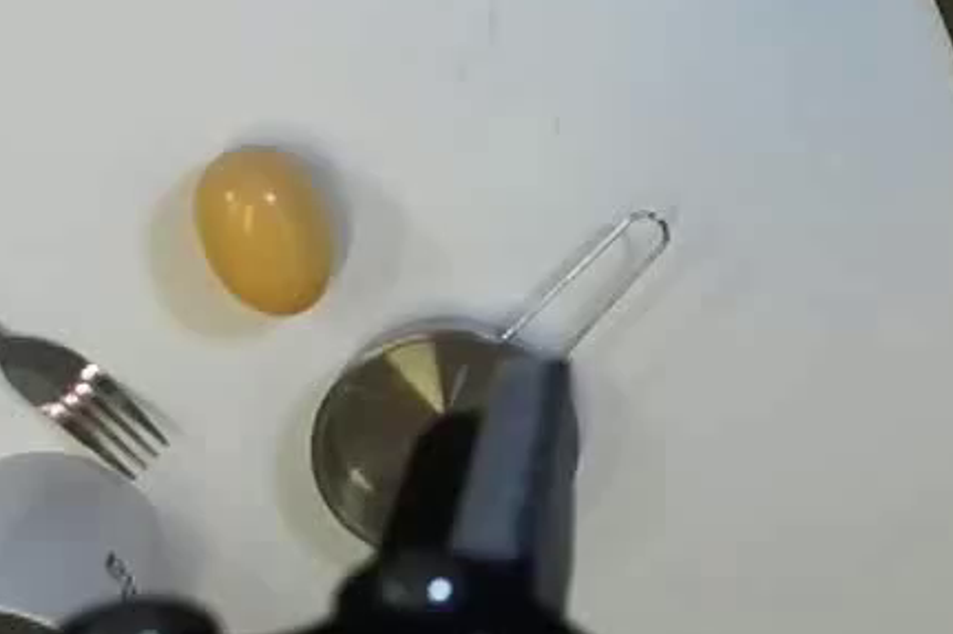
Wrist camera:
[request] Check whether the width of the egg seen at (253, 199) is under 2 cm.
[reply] no
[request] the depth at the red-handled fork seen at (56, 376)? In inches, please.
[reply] 23.3 in
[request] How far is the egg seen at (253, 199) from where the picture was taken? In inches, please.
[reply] 21.6 in
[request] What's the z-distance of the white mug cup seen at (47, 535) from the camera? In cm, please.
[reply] 57.0 cm
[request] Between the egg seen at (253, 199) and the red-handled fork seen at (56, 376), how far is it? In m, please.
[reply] 0.113 m
